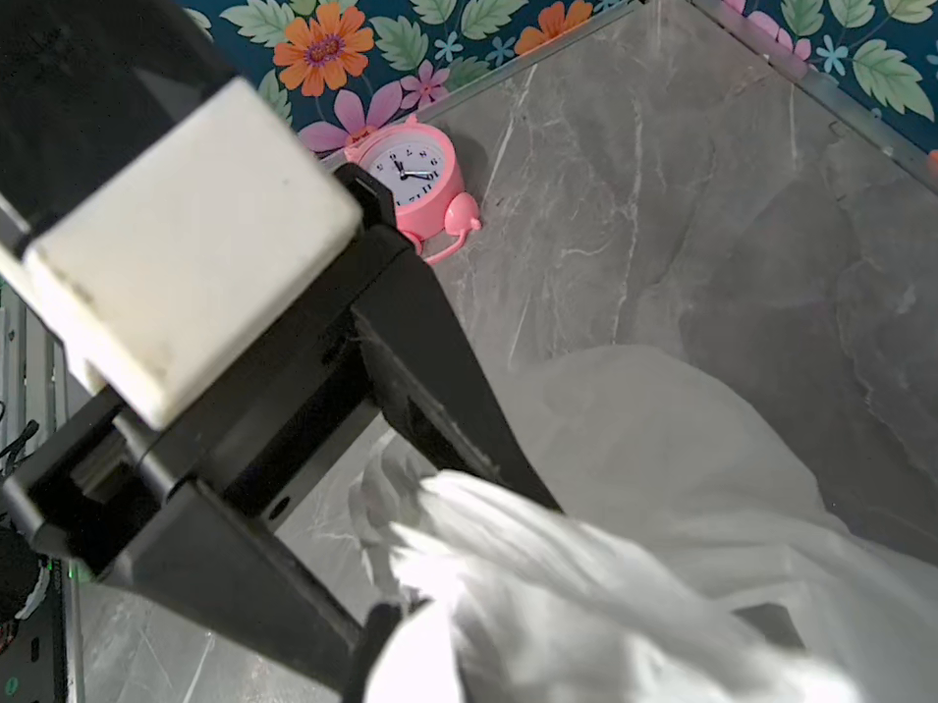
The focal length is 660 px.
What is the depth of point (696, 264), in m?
0.52
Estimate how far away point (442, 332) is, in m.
0.13
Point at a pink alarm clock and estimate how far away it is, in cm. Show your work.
Location: (405, 153)
Opposite edges: (384, 127), (464, 241)
Span in the image = sqrt((464 - 384)^2 + (241 - 127)^2) = 139 px
True span: about 13.7 cm
Distance = focal length * true span / span in the image = 660 * 13.7 / 139 = 65.1 cm
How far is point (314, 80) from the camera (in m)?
0.69
